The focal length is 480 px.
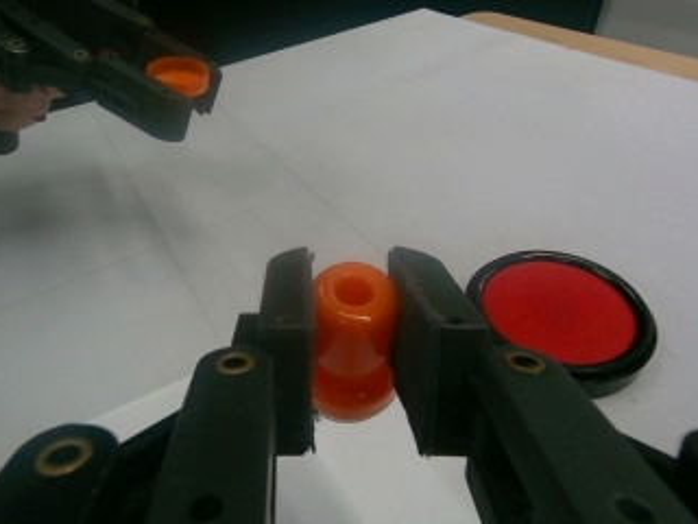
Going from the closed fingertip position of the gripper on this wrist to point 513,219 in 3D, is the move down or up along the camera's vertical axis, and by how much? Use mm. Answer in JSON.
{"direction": "up", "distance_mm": 29}

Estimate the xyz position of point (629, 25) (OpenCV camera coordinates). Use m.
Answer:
(0.842, -0.715, 1.497)

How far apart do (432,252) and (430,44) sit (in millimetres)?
300

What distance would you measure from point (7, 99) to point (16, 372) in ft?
0.431

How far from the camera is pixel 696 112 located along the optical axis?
0.334 m

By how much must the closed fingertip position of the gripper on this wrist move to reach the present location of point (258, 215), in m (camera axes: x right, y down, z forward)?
(-0.052, -0.034, 0.161)

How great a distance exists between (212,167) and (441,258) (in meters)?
0.171

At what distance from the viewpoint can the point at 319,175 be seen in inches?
11.89

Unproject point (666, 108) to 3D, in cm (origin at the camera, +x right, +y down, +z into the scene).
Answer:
(21.5, -10.5, 34.0)

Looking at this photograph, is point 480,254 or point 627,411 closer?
point 627,411

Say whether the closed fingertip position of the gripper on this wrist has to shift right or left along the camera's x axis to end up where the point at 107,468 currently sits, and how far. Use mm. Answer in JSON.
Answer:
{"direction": "left", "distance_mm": 27}

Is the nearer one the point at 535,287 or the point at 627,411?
the point at 627,411

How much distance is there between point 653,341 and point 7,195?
0.370 meters

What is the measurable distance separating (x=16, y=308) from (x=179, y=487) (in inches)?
9.17

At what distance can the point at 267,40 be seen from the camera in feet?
1.775

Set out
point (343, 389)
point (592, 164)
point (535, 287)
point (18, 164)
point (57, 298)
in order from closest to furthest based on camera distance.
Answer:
point (343, 389)
point (535, 287)
point (57, 298)
point (592, 164)
point (18, 164)

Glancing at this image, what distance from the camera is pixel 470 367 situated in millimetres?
74

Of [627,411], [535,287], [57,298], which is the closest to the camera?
[627,411]

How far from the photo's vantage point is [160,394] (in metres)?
0.184

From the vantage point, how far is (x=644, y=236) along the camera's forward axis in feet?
0.797

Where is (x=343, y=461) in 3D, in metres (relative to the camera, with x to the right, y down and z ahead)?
(-0.002, 0.069, 0.163)

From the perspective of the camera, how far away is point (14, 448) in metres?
0.169

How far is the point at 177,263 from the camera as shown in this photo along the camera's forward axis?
245 millimetres

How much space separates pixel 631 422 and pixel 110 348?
207 mm

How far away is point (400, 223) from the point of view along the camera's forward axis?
26.1 cm

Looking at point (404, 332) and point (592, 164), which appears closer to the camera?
point (404, 332)

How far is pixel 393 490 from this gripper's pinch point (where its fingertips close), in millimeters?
82
